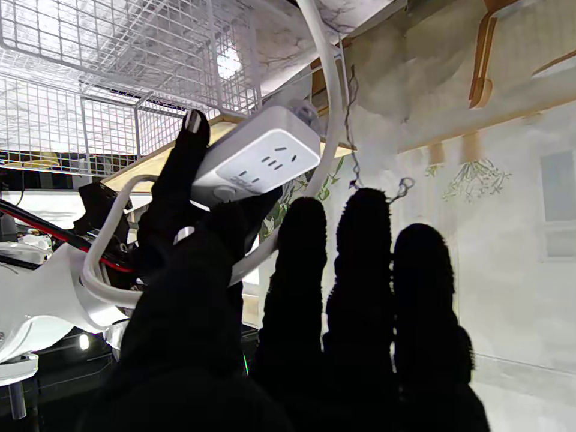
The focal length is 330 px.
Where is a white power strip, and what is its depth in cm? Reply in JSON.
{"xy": [266, 152], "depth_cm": 21.7}
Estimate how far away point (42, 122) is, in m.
0.671
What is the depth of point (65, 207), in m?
1.769
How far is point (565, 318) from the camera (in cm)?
42.5
